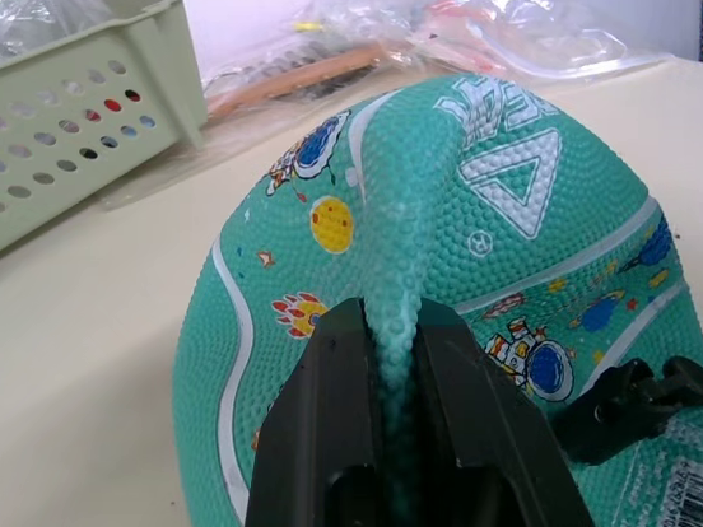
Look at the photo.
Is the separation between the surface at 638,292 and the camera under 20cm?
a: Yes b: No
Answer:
a: Yes
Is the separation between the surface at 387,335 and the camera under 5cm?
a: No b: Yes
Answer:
a: No
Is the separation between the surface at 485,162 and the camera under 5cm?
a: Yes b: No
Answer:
b: No
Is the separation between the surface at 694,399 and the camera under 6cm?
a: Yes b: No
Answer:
b: No
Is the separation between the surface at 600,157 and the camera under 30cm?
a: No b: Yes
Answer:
b: Yes
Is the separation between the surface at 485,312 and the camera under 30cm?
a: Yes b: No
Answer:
a: Yes
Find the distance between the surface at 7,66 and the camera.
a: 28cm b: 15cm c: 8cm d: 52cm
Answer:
a: 28cm
